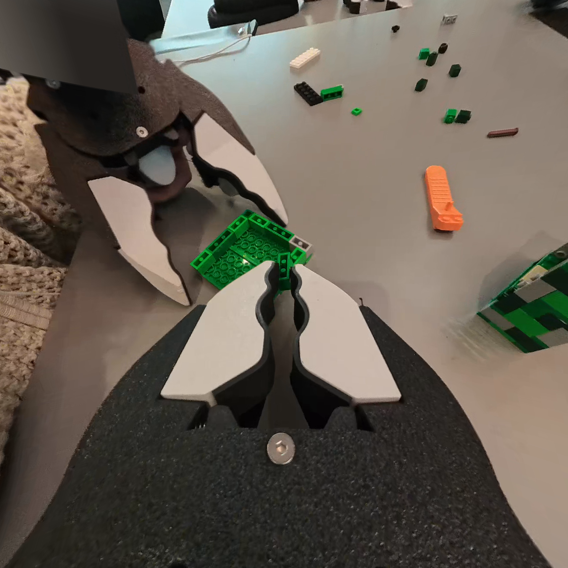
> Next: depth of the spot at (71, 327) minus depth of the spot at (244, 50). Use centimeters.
Approximately -18.9 cm
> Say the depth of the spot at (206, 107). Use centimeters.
Approximately 15.7 cm
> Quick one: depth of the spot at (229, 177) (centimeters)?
Approximately 17.2 cm
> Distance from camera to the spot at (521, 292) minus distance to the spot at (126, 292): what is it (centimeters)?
Approximately -6.6 cm
